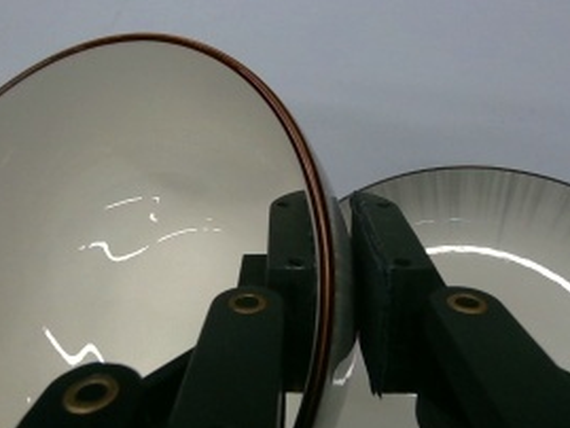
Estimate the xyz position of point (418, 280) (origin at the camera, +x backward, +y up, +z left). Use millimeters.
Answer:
(-71, -10, -21)

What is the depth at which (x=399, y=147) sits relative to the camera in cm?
23.8

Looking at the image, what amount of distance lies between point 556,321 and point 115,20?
34.7cm

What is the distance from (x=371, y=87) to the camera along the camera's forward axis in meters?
0.261

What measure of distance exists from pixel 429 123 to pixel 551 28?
95 mm

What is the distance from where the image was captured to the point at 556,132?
223 mm

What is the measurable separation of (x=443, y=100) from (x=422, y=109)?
0.013 metres

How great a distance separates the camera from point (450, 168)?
202 millimetres

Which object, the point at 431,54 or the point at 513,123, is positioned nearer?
the point at 513,123

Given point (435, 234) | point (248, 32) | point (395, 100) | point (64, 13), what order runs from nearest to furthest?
1. point (435, 234)
2. point (395, 100)
3. point (248, 32)
4. point (64, 13)

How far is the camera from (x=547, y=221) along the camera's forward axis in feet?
0.602

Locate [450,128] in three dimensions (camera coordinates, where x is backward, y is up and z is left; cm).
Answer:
(-23.7, 4.5, -8.6)

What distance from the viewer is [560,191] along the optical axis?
0.590 ft

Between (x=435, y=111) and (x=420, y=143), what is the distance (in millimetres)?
22

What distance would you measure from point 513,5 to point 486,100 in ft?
0.251

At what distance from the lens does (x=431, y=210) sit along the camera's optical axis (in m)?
0.198

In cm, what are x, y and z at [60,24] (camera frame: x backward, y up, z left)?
(-36.2, 15.1, 17.8)

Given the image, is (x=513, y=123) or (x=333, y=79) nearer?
(x=513, y=123)

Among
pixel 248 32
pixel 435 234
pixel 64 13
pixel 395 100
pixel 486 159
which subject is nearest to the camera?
pixel 435 234

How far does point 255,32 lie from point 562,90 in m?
0.188

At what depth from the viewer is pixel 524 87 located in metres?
0.239

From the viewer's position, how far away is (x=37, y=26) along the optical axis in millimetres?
367

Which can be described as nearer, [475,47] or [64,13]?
[475,47]
